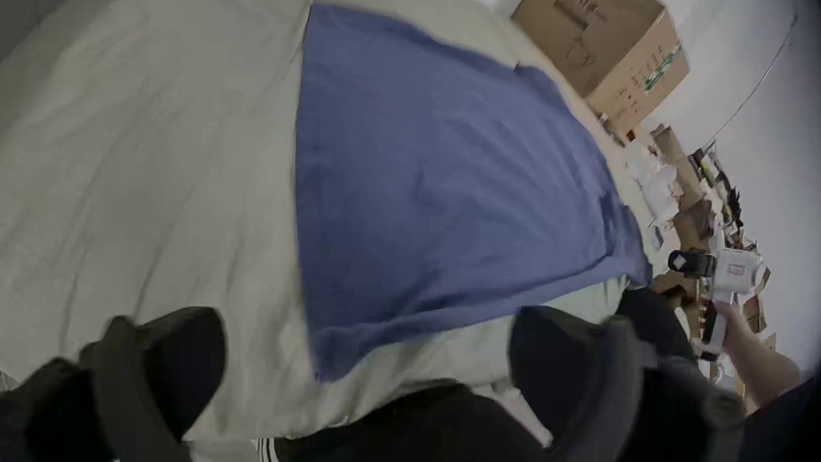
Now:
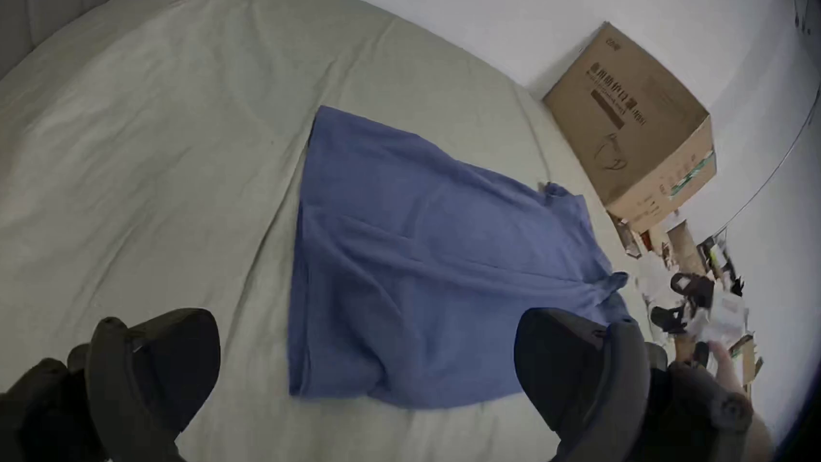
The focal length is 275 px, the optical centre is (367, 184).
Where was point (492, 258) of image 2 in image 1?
[475, 97]
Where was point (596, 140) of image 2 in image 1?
[565, 43]
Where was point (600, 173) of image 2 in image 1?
[573, 71]
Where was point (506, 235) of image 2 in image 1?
[485, 87]
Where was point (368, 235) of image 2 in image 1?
[368, 69]
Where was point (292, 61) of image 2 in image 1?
out of view
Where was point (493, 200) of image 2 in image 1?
[468, 64]
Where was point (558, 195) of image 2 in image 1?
[529, 69]
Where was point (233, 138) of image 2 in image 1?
[249, 21]
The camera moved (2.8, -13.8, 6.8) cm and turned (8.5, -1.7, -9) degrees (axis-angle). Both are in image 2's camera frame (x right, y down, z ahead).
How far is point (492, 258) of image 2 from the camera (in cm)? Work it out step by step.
In image 1: (475, 97)
Lens distortion: too large to triangulate
Estimated depth ≈ 31.8 cm
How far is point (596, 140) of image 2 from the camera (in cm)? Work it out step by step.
In image 1: (565, 43)
Lens distortion: too large to triangulate
Estimated depth ≈ 76.3 cm
